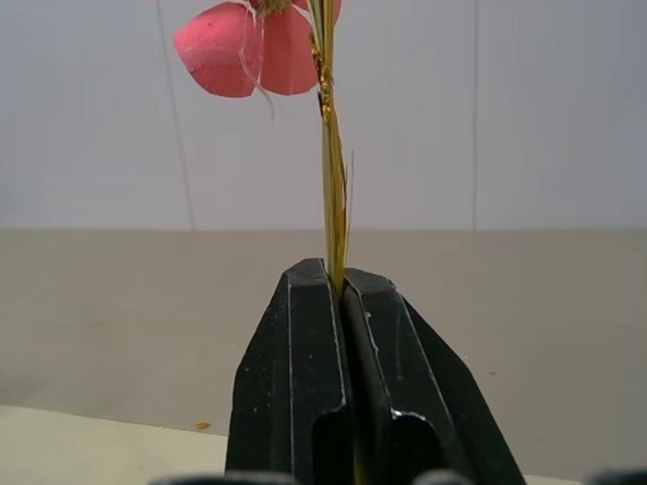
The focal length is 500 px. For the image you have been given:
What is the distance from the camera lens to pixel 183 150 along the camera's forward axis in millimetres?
708

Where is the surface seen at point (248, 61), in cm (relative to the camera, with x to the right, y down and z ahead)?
(-1.6, -4.0, 10.8)

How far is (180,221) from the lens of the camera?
750mm

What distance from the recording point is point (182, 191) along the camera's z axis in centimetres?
72.8

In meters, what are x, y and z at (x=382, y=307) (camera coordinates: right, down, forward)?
(0.009, 0.010, 0.074)

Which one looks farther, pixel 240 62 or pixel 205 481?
pixel 240 62

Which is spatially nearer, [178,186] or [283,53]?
[283,53]

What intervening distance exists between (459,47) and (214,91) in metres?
0.538

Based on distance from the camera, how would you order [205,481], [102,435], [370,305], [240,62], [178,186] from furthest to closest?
[178,186] > [102,435] > [240,62] > [370,305] > [205,481]

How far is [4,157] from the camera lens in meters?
0.777

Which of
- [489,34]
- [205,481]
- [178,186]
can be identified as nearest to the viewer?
[205,481]

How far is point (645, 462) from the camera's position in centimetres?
28.9

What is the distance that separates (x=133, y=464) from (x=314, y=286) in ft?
0.941

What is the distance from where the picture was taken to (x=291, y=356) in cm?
6.4

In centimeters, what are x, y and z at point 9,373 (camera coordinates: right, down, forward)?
(-27.1, 11.4, 41.3)

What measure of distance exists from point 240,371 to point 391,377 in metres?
0.020

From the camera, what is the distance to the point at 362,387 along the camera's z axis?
6.7 cm

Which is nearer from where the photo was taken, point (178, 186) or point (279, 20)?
point (279, 20)

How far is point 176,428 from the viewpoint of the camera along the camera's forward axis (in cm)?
33.4

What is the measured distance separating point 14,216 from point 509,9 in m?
0.801

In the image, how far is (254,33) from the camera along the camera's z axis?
0.107 meters

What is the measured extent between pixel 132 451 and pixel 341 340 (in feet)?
0.989

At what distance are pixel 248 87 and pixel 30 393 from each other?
0.385 m
